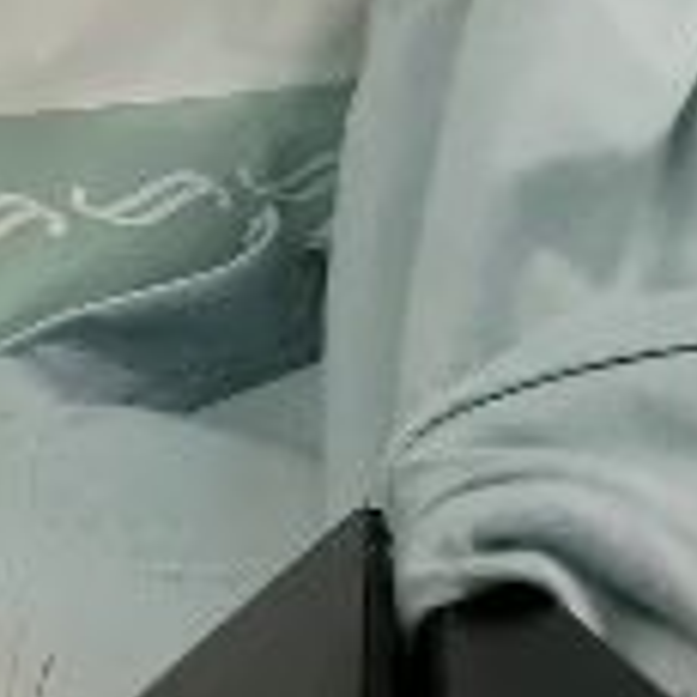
(1) depth of the spot at pixel 178,33
Solution: The camera is 28.3 cm from the spot at pixel 178,33.
(2) In this picture, how far from the camera is the spot at pixel 75,687?
Solution: Maybe 26.9 cm.
(3) What is the depth value of the spot at pixel 27,318?
Solution: It's 26.6 cm away.
(4) Give me the direct distance from the spot at pixel 81,560 to the spot at pixel 124,500.
Solution: Around 1.4 cm, point to point.
